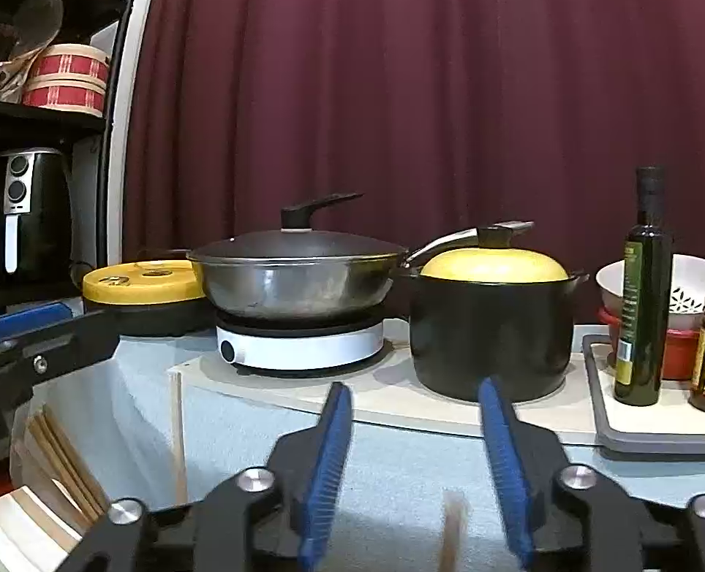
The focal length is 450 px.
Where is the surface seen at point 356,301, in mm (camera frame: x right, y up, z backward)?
(5, -20, -587)

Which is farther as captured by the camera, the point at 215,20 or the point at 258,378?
the point at 215,20

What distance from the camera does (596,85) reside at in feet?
2.267

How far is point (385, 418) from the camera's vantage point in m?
0.488

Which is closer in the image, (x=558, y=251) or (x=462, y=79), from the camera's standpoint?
(x=558, y=251)

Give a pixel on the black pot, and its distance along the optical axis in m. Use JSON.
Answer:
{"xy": [490, 341], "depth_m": 0.488}

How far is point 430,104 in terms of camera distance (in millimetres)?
868

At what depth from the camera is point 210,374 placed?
60.9cm

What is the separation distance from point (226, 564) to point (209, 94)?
1191 mm

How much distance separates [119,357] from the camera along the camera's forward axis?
605 millimetres

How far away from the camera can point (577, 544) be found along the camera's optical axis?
6.3 cm

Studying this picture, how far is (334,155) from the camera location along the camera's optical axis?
991 millimetres

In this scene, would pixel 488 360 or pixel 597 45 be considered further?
pixel 597 45

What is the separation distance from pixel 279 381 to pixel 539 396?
13.18 inches

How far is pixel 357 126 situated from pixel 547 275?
617mm

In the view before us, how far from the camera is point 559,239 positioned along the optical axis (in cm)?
77.3

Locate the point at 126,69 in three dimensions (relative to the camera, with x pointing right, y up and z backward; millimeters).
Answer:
(-647, 586, -1026)

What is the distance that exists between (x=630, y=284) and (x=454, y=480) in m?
0.280
